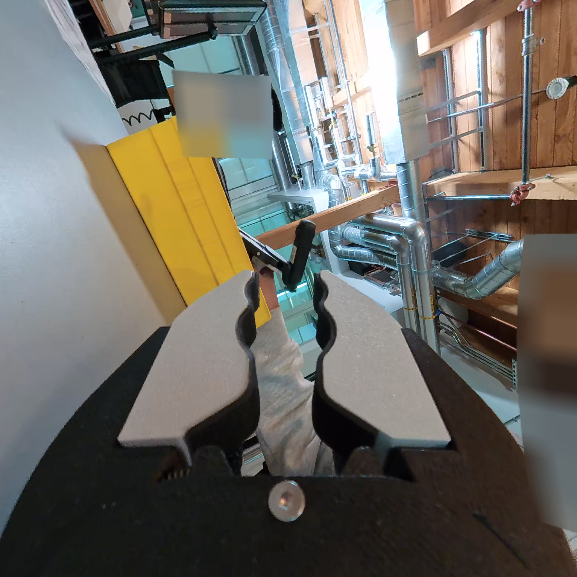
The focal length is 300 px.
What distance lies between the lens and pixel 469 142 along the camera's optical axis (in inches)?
118.64

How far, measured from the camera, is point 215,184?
37.0 cm

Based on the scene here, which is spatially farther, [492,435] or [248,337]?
[248,337]

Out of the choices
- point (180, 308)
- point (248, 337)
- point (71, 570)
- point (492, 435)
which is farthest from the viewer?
point (180, 308)

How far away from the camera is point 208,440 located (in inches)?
2.57

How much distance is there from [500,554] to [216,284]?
0.392 metres

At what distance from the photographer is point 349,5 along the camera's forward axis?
151.28 inches

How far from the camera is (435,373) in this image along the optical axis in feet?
0.251

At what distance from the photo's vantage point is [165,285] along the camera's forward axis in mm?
341

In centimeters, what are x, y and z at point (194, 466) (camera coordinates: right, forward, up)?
(-1.8, 5.7, -3.4)

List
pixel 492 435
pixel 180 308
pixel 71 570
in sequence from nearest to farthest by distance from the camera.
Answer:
pixel 71 570 → pixel 492 435 → pixel 180 308

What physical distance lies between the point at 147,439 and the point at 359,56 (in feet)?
16.541

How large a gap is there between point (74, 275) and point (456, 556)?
0.167 meters

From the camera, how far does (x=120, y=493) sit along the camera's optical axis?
54 mm

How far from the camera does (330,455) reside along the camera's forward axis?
1.600 feet

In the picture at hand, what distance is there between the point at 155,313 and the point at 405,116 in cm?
296.0

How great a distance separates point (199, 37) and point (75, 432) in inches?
51.49

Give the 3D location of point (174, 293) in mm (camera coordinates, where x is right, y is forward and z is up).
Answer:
(-139, 371, -7)

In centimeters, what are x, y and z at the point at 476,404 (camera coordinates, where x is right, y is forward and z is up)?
(4.3, 6.9, -2.7)

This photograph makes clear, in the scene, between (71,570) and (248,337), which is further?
(248,337)

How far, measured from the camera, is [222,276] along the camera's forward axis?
0.409m

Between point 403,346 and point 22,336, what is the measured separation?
0.116 metres

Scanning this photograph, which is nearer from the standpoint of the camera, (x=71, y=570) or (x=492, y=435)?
(x=71, y=570)
